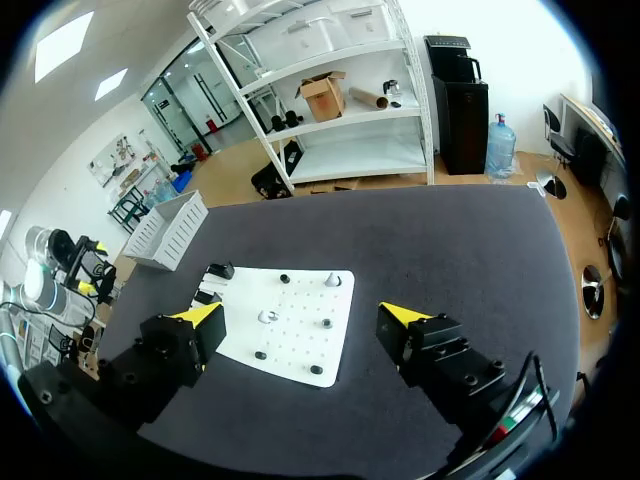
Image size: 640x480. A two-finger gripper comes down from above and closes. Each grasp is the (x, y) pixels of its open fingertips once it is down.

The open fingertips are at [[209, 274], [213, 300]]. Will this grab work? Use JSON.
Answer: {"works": false, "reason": "slips"}

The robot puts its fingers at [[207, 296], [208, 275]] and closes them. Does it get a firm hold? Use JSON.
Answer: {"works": false, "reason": "slips"}

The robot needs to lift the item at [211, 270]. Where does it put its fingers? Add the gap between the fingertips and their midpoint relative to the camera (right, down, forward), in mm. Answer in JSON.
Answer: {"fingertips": [[225, 286], [233, 261]], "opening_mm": 52, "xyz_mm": [-142, 73, 363]}

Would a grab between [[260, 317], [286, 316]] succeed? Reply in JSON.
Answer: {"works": true}

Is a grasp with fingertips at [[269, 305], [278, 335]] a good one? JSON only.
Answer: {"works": true}

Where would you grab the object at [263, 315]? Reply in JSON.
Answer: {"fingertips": [[256, 333], [291, 307]]}

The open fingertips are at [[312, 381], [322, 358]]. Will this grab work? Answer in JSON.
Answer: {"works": true}

